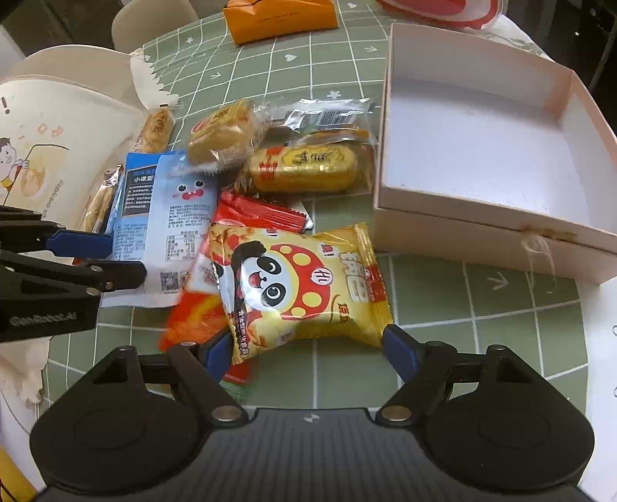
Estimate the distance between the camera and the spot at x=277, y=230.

17.0 cm

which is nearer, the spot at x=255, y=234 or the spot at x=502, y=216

the spot at x=502, y=216

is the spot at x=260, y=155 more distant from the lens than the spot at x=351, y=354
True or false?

true

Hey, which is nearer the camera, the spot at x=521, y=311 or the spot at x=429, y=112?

the spot at x=521, y=311

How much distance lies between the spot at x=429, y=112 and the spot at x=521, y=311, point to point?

18.5 cm

